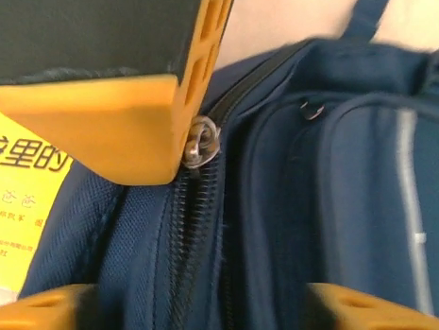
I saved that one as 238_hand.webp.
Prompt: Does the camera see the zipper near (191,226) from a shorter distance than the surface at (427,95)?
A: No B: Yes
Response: B

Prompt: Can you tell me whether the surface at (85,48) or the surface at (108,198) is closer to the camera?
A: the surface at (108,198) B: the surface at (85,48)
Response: B

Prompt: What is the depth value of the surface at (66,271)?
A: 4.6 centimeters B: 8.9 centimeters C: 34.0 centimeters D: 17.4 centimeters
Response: B

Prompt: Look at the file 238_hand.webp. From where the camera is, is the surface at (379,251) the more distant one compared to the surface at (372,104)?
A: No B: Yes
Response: A

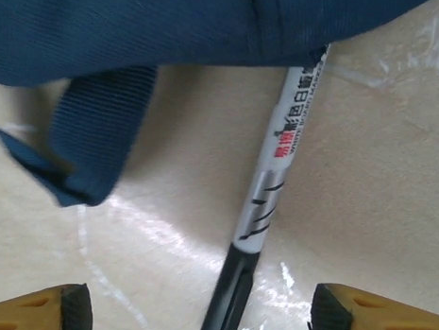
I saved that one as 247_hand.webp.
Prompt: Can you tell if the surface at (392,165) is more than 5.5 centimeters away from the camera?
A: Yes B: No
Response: A

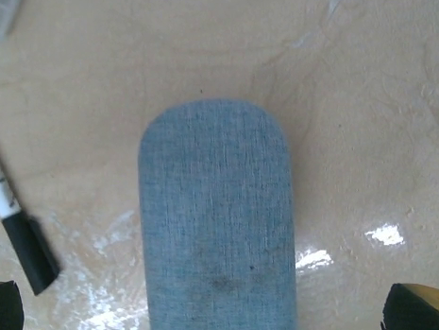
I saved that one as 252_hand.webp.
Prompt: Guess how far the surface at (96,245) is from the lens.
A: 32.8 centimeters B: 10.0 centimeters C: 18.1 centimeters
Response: C

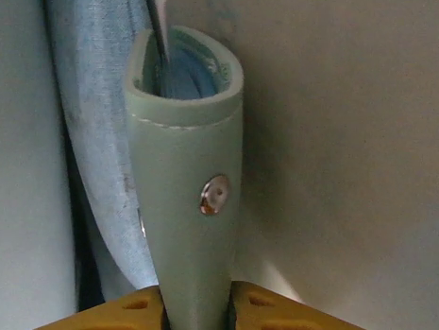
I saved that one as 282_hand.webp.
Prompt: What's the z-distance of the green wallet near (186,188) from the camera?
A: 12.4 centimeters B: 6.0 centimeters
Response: B

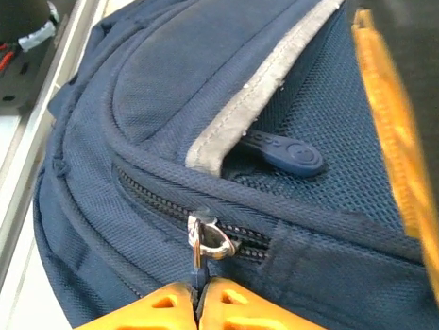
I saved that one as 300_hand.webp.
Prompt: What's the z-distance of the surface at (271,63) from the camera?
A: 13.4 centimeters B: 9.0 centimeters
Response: A

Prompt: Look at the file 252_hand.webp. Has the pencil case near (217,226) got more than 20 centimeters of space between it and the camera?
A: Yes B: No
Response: B

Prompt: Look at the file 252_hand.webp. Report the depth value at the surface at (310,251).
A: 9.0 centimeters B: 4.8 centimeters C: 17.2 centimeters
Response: C

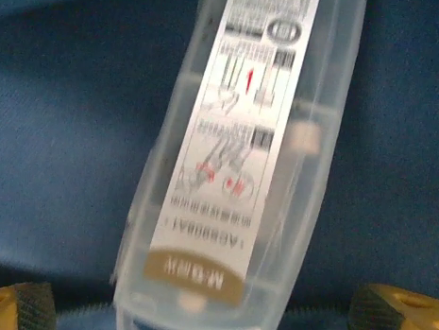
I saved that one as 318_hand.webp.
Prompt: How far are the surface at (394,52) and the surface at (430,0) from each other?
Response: 2.0 centimeters.

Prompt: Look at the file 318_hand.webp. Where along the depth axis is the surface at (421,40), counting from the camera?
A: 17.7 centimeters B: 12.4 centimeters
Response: B

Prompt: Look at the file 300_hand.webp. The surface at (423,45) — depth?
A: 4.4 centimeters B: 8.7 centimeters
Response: A

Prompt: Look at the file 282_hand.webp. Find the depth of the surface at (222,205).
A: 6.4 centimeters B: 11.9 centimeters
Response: A

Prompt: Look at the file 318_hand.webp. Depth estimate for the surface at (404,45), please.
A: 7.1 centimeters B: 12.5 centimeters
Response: B

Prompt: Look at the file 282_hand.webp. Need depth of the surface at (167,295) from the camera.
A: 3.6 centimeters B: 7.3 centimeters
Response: B

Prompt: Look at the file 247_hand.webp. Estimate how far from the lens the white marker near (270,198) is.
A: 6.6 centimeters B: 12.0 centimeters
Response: B

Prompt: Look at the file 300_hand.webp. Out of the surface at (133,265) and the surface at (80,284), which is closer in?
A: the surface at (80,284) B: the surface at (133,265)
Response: B

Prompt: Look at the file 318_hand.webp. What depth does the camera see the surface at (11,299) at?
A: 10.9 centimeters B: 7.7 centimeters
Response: B

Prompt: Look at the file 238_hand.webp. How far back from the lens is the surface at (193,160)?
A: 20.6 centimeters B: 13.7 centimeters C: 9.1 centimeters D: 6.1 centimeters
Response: C

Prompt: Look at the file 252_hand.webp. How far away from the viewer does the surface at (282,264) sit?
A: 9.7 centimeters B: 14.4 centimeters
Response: B

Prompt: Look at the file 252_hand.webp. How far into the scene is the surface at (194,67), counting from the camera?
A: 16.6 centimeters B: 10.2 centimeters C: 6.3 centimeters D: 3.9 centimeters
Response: A

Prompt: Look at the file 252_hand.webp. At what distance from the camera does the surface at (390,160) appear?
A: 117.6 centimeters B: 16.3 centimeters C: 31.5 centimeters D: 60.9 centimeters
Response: B

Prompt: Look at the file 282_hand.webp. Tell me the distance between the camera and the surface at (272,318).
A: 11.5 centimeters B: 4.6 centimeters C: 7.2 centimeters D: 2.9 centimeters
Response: C

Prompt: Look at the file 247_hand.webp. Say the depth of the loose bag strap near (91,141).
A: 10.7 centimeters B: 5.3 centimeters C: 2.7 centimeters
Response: A

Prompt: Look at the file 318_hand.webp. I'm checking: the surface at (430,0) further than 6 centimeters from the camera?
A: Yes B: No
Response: A

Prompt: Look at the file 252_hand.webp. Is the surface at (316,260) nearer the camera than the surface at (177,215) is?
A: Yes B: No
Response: B

